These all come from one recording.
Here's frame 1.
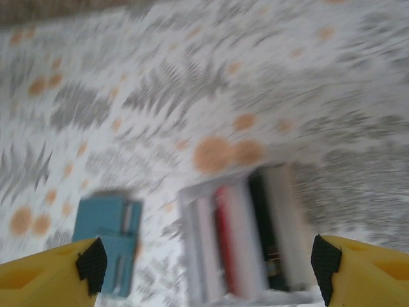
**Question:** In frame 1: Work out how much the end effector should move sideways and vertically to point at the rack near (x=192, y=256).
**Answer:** 1.4 cm left / 12.2 cm down

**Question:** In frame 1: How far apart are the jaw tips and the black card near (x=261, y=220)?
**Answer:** ~10.0 cm

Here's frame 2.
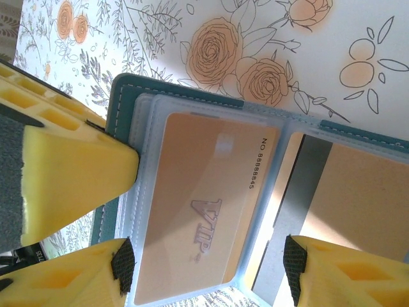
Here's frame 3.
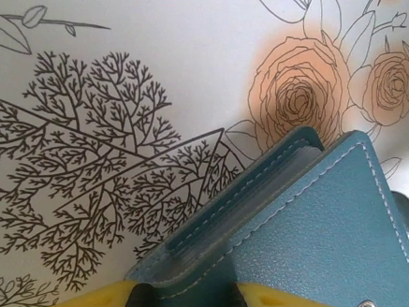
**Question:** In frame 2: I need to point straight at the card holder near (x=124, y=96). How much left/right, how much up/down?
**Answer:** 2.9 cm left / 5.3 cm up

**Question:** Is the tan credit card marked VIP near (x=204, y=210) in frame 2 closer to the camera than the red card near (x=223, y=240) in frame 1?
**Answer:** yes

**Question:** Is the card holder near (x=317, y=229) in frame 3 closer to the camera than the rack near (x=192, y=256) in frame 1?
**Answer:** yes

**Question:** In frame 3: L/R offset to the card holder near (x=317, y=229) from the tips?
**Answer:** 3.5 cm right

